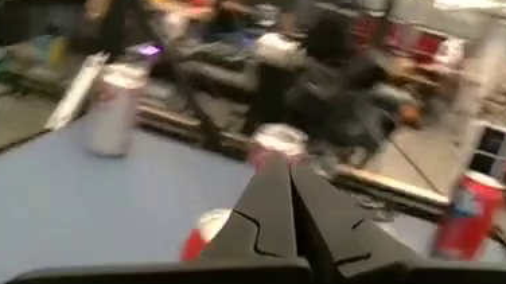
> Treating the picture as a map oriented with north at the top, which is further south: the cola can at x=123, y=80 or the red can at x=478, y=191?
the red can
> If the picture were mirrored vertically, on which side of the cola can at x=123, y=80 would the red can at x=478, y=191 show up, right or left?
right
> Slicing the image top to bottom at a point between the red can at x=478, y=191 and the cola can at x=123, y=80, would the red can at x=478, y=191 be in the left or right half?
right
